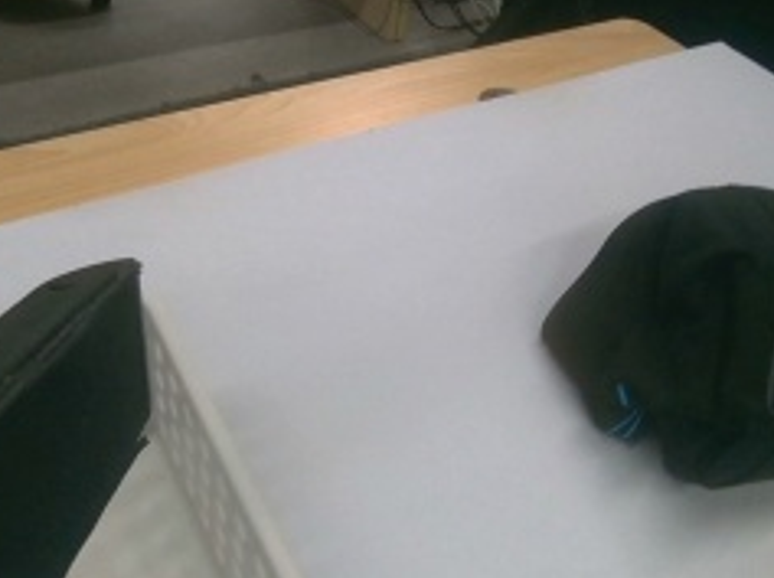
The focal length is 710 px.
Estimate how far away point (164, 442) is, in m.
0.295
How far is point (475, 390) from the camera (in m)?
0.351
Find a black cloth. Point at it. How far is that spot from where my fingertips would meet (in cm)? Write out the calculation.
Where the fingertips would meet: at (443, 292), depth ≈ 11.4 cm
Black cloth: at (687, 321), depth ≈ 30.9 cm
Forward = object depth - fingertip depth = 30.9 - 11.4 = 19.5 cm
Right of the fingertips ≈ 12.3 cm
Down from the fingertips ≈ 2.6 cm
Total distance = sqrt(forward^2 + right^2 + down^2) = sqrt(19.5^2 + 12.3^2 + 2.6^2) = 23.2 cm
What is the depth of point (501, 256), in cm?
42.3
